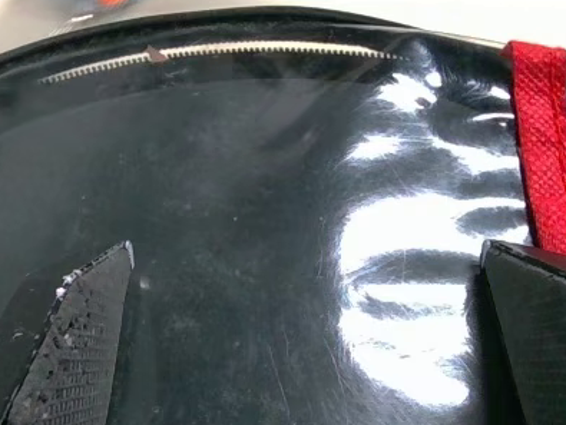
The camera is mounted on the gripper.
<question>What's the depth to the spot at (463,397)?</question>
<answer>~9.3 centimeters</answer>
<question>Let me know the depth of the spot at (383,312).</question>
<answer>~10.2 centimeters</answer>
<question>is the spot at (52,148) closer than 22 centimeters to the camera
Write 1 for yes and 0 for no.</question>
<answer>1</answer>
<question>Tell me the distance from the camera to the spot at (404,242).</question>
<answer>~11.0 centimeters</answer>
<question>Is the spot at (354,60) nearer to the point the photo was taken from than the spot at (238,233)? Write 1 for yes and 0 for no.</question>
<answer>0</answer>
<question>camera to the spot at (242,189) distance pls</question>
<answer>~11.8 centimeters</answer>
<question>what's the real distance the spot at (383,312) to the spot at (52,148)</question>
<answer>~8.2 centimeters</answer>
